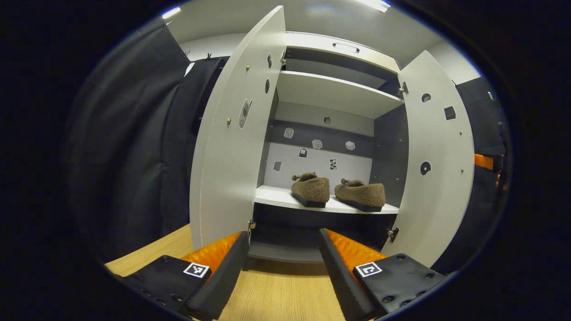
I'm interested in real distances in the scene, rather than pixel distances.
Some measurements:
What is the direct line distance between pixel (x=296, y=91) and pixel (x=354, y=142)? 15.1 in
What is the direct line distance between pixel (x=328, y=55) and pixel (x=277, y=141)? 19.3 in
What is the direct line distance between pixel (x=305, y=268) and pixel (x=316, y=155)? 21.9 in
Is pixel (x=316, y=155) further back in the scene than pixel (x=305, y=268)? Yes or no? yes
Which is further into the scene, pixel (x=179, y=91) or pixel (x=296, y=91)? pixel (x=179, y=91)
